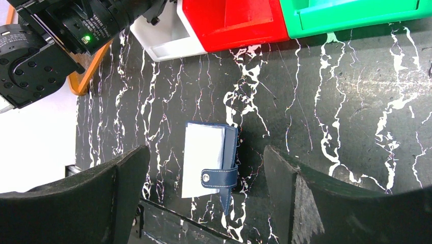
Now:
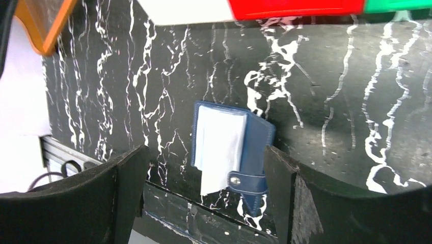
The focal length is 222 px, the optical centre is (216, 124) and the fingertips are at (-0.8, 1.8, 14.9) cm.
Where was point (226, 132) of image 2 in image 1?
[208, 144]
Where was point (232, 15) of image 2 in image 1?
[203, 48]
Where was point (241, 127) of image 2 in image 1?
[221, 138]
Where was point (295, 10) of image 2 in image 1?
[244, 40]
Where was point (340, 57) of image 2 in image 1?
[291, 74]
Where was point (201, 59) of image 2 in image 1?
[192, 86]
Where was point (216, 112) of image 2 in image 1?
[201, 126]
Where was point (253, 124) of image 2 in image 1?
[230, 134]
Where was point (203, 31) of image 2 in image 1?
[193, 64]
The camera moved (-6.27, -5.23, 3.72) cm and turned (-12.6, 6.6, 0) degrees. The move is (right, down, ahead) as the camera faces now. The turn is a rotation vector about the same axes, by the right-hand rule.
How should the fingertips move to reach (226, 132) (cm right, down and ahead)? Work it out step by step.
In image 1: (208, 144)
Lens distortion: small
Corrected for the turn = (208, 144) rotated by (12.6, -6.6, 0) degrees = (182, 95)
Shift in x = 182 − 226 = -44 px
Pixels from centre = 182 − 216 = -34 px
Depth = (focal length × move right − pixels from centre × move ahead) ÷ shift = (222 × (-6.27) − (-34) × 3.72) ÷ (-44) = (-1391.94 − (-126.48)) ÷ (-44) = -1265.46 ÷ (-44) = 28.8 cm
Right of the camera = (x − centre x) × depth ÷ focal length = (226 − 216) × 28.8 ÷ 222 = 1.3 cm
Down from the camera = (y − centre y) × depth ÷ focal length = (132 − 124) × 28.8 ÷ 222 = 1.0 cm
Offset = (right, down, depth) − fingertips = (1.3, 1.0, 28.8) − (-0.8, 1.8, 14.9) = (2.1, -0.8, 13.9) cm
Is that point where the fingertips would close? no
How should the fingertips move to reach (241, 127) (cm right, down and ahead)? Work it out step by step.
In image 1: (221, 138)
Lens distortion: small
Corrected for the turn = (221, 138) rotated by (12.6, -6.6, 0) degrees = (195, 89)
Shift in x = 195 − 241 = -46 px
Pixels from centre = 195 − 216 = -21 px
Depth = (focal length × move right − pixels from centre × move ahead) ÷ shift = (222 × (-6.27) − (-21) × 3.72) ÷ (-46) = (-1391.94 − (-78.12)) ÷ (-46) = -1313.82 ÷ (-46) = 28.6 cm
Right of the camera = (x − centre x) × depth ÷ focal length = (241 − 216) × 28.6 ÷ 222 = 3.2 cm
Down from the camera = (y − centre y) × depth ÷ focal length = (127 − 124) × 28.6 ÷ 222 = 0.4 cm
Offset = (right, down, depth) − fingertips = (3.2, 0.4, 28.6) − (-0.8, 1.8, 14.9) = (4.0, -1.4, 13.7) cm
Is that point where the fingertips would close? no
